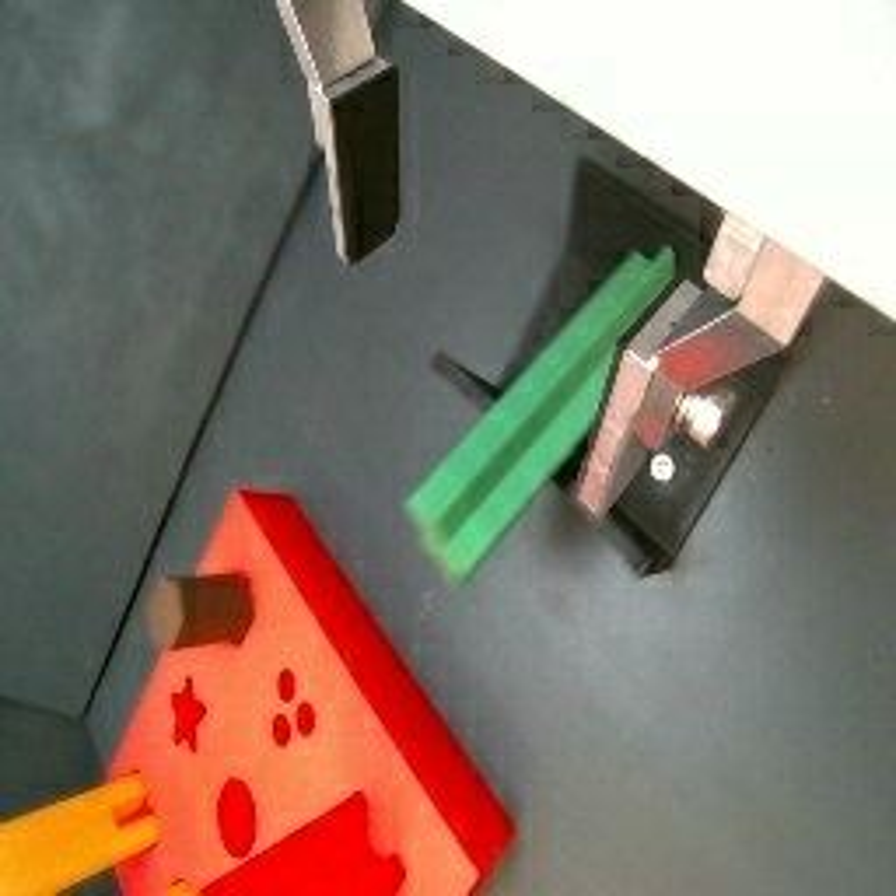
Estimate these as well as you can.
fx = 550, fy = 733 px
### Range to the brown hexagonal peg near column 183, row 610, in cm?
30.6 centimetres

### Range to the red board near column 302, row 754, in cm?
31.6 centimetres

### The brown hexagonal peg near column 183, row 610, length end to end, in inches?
2.2 inches

